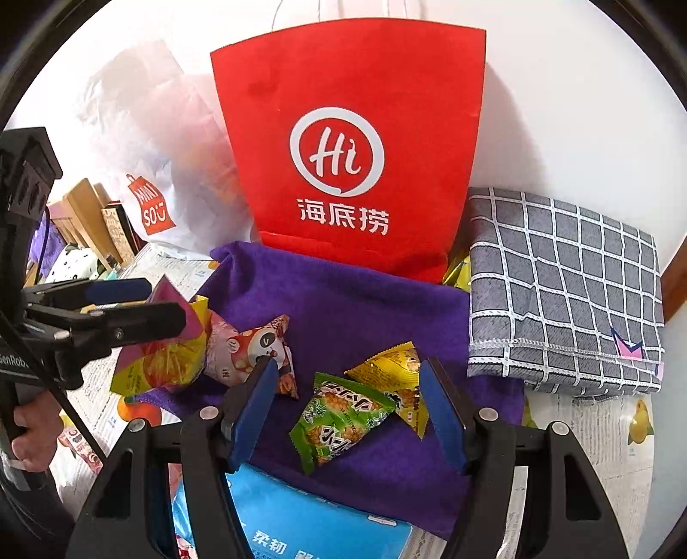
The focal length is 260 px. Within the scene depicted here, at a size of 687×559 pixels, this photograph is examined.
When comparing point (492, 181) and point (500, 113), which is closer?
point (500, 113)

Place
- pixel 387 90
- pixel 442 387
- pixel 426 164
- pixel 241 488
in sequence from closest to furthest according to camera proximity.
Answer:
pixel 442 387 → pixel 241 488 → pixel 387 90 → pixel 426 164

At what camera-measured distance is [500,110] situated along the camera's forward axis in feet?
0.676

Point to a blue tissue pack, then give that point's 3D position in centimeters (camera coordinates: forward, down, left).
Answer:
(308, 516), at (11.5, 13.3, 2.4)

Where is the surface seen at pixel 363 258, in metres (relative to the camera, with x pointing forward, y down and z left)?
(0.281, -0.037, -0.015)

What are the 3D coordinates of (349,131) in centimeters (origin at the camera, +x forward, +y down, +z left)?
(18.0, -12.6, -0.1)

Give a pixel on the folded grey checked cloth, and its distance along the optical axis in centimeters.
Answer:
(563, 292), 21.3 centimeters

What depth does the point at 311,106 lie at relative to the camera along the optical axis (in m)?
0.170

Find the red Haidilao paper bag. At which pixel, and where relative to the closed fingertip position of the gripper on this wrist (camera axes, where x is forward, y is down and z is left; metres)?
(352, 142), offset (0.057, -0.155, -0.001)

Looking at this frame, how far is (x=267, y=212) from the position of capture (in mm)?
278

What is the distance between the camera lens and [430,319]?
261mm

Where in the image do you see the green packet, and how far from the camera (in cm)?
(339, 422), 17.5 cm

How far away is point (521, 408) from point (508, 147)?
0.915ft

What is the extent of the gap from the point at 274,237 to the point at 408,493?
30.1 centimetres

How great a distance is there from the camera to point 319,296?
0.293 meters

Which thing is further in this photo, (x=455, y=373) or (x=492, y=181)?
(x=492, y=181)

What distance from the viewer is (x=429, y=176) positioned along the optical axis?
191mm

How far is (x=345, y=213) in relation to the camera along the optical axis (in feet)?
0.807

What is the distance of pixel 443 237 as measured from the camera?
0.761 feet

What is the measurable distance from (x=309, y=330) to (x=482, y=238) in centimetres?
20.6

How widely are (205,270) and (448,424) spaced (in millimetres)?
365

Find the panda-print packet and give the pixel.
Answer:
(253,348)
